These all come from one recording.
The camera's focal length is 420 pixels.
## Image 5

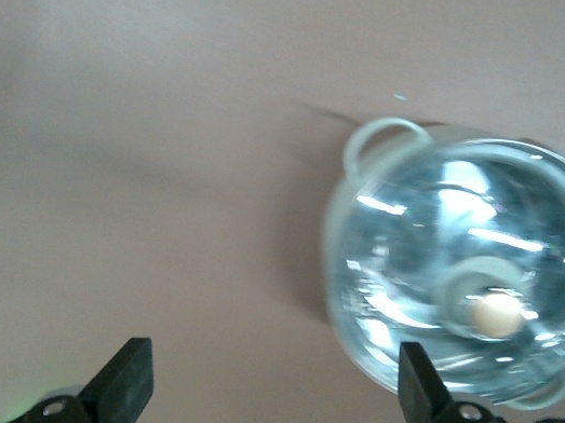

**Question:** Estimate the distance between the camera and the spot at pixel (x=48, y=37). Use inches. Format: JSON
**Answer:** {"value_in": 18.3}

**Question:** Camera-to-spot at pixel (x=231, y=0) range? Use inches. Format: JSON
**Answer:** {"value_in": 17.2}

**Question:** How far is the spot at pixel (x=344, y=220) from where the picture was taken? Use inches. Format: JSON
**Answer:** {"value_in": 13.9}

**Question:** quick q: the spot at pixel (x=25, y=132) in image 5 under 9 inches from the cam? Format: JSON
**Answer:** {"value": false}

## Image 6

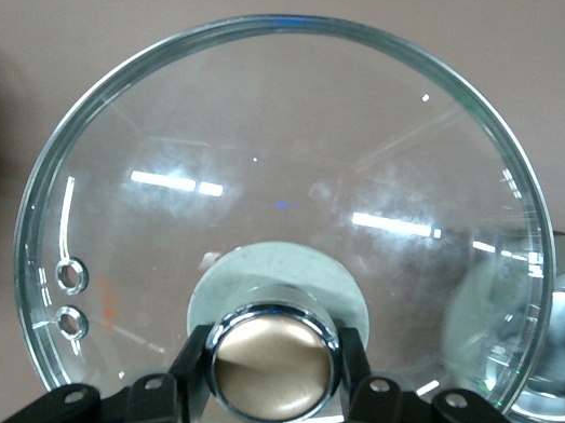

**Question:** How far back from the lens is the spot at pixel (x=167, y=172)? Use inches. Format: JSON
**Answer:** {"value_in": 8.2}

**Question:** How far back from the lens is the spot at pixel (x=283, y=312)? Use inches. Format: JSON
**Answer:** {"value_in": 5.3}

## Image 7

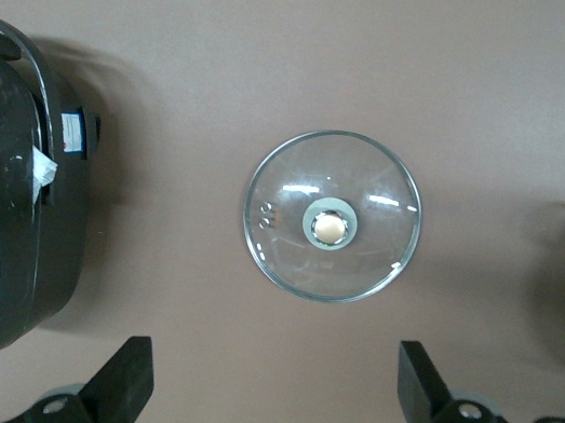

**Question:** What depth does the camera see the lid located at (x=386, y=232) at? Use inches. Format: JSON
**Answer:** {"value_in": 22.4}

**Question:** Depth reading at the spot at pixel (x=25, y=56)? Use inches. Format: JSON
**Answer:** {"value_in": 18.3}

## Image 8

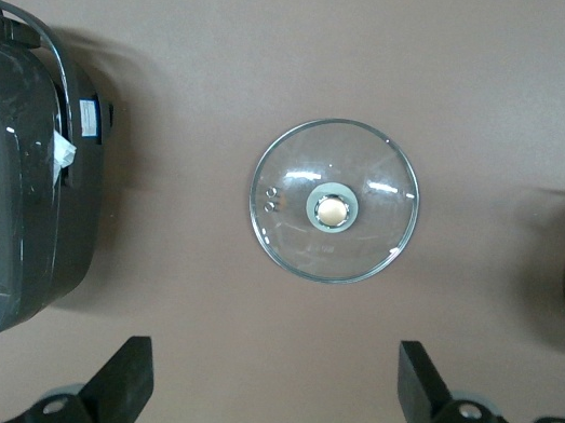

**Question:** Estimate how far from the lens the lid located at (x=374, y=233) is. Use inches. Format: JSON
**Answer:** {"value_in": 23.8}

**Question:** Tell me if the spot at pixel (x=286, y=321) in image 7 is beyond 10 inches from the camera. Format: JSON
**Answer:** {"value": true}

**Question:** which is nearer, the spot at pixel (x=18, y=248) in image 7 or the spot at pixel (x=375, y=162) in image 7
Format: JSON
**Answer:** {"value": "spot at pixel (x=18, y=248) in image 7"}

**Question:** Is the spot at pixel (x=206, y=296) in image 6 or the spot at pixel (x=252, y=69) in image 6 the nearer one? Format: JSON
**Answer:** {"value": "spot at pixel (x=206, y=296) in image 6"}

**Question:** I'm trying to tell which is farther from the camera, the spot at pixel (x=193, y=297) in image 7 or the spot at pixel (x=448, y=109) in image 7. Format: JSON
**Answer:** {"value": "spot at pixel (x=193, y=297) in image 7"}

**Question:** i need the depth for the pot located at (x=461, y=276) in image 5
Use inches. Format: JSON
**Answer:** {"value_in": 12.0}

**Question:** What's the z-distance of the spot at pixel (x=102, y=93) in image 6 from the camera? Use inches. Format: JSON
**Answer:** {"value_in": 7.5}

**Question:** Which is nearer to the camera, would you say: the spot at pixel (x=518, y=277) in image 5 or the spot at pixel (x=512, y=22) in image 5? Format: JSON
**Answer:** {"value": "spot at pixel (x=518, y=277) in image 5"}

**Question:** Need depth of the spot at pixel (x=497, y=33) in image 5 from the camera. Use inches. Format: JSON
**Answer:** {"value_in": 16.4}

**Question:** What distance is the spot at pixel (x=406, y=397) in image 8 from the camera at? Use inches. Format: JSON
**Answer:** {"value_in": 5.3}

